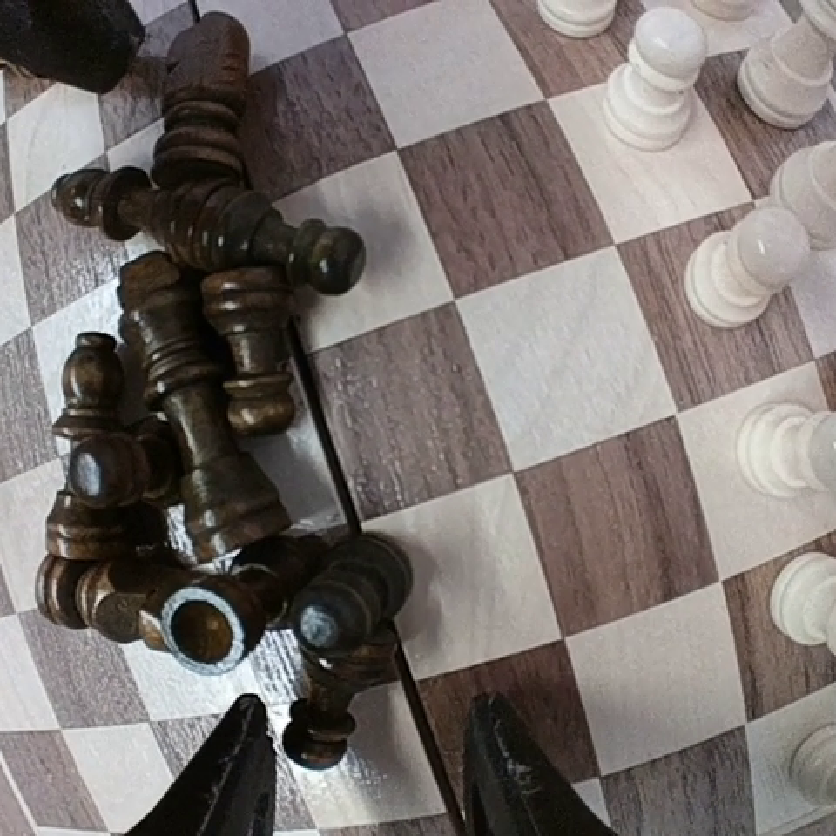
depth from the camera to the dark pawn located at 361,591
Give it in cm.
8.0 centimeters

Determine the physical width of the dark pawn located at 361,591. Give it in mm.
11 millimeters

